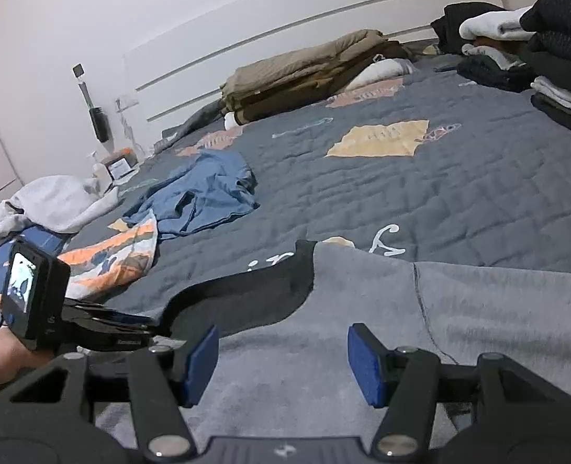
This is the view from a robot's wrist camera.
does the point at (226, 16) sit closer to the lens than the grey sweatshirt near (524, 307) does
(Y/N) N.
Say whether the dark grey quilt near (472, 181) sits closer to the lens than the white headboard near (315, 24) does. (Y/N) Y.
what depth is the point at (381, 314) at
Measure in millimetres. 325 millimetres.
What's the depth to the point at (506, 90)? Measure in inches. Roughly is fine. 31 inches.
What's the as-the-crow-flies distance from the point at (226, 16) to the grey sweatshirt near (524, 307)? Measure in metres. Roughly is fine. 1.67 metres.
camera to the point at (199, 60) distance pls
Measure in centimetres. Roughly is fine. 161 centimetres.
